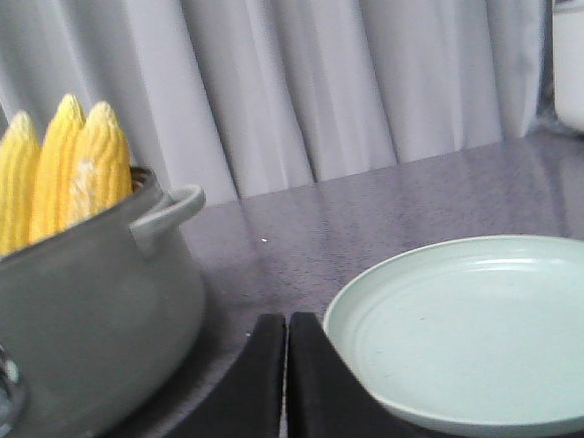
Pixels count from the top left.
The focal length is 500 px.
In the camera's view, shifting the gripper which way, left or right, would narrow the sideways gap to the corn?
left
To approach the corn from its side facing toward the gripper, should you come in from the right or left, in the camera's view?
right
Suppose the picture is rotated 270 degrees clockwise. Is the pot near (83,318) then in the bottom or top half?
bottom
